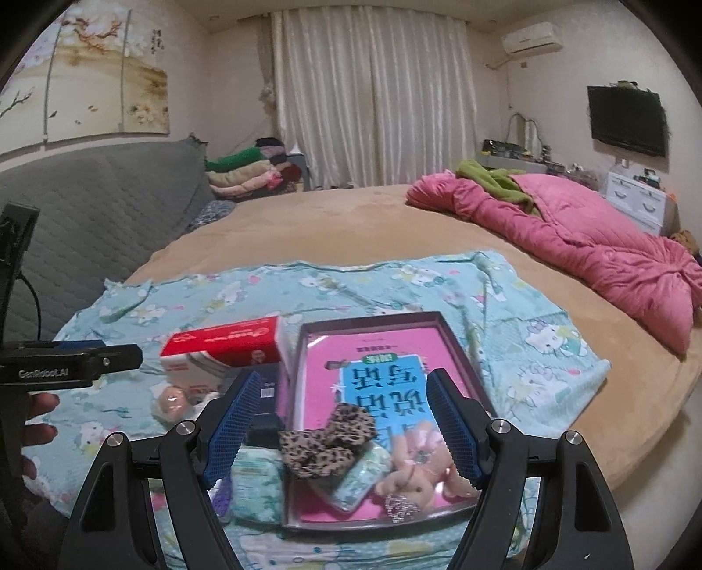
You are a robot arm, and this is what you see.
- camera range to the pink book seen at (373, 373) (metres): 0.362
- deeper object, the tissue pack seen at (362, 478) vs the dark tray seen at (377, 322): dark tray
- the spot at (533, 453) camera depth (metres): 0.060
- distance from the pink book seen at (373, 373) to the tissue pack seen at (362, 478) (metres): 0.167
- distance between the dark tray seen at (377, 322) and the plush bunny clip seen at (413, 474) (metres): 0.263
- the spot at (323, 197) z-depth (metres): 1.551
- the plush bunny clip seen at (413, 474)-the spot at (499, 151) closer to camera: plush bunny clip seen at (413, 474)
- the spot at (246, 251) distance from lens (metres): 0.840
